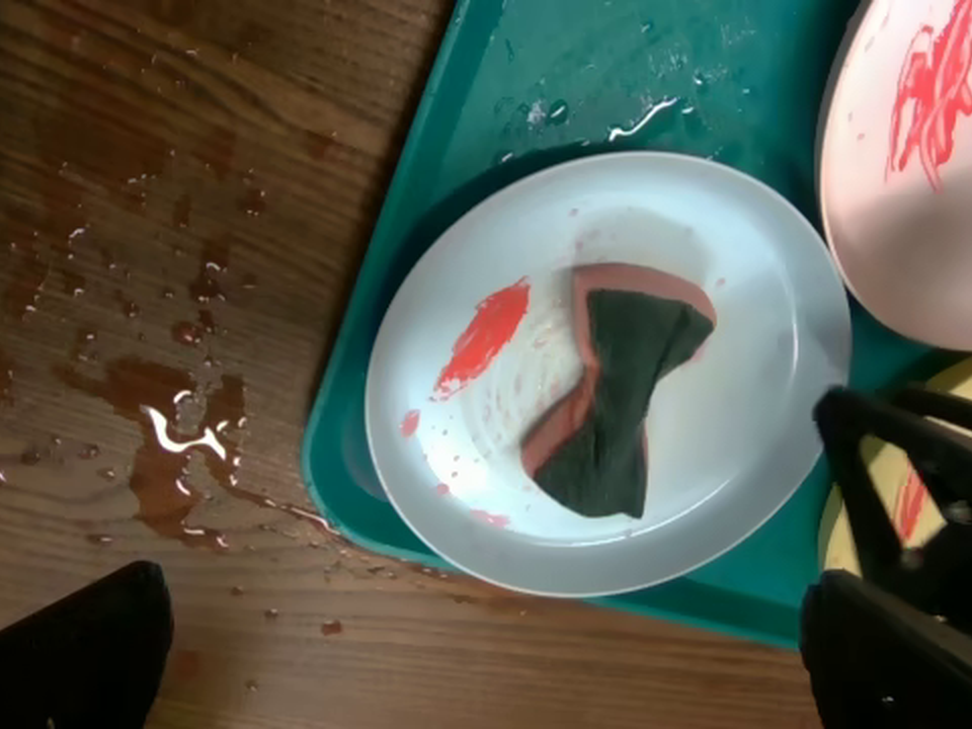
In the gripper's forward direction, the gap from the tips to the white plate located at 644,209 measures 6.5 inches.
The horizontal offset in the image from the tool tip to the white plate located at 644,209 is 2.2 inches to the right.
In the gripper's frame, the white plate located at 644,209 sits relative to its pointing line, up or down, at 0.8 inches up.
